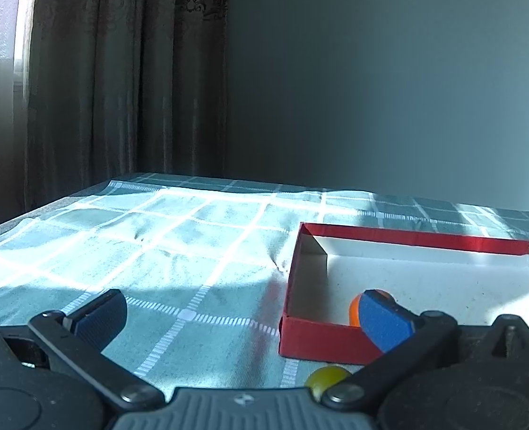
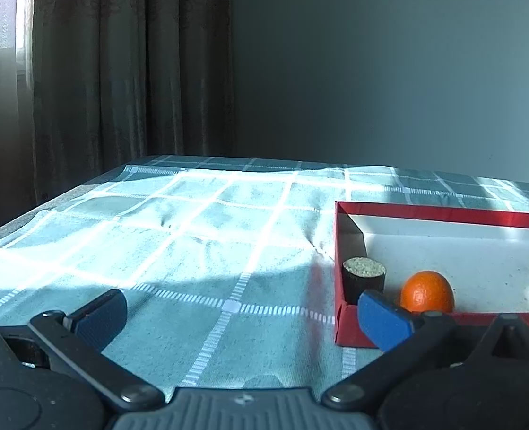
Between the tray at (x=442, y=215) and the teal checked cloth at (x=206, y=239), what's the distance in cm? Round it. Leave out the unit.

26

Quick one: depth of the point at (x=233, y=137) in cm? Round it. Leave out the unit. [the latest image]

139

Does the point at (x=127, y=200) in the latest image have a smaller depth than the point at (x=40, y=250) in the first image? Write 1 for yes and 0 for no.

0

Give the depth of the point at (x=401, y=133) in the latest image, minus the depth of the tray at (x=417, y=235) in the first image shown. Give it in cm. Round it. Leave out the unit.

76

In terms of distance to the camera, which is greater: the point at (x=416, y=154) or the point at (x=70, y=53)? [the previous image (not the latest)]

point at (x=416, y=154)

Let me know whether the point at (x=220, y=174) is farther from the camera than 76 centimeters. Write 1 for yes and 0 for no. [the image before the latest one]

1

